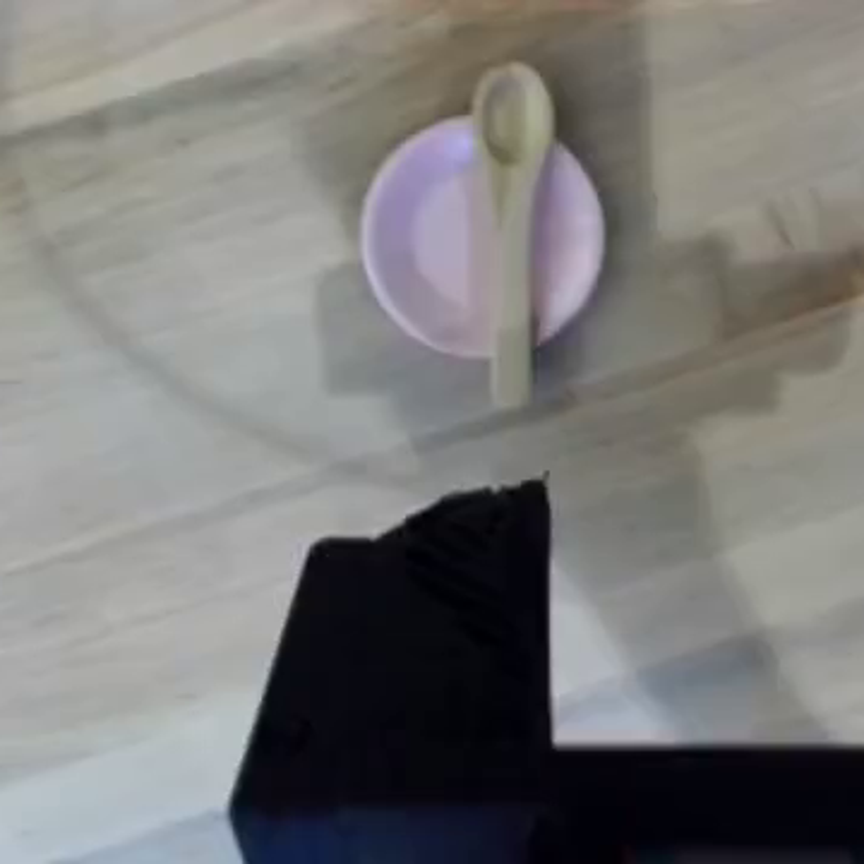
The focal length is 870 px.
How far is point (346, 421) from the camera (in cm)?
31.1
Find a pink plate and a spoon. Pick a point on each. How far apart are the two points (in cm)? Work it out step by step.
Pink plate: pixel (428, 219), depth ≈ 28.2 cm
Spoon: pixel (514, 104), depth ≈ 26.1 cm
Difference in the image plane ≈ 4.1 cm
Depth difference = 28.2 - 26.1 = 2.1 cm
Distance = sqrt(difference in the image plane^2 + depth difference^2) = sqrt(4.1^2 + 2.1^2) = 4.6 cm
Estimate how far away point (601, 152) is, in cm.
28.7
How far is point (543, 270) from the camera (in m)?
0.291
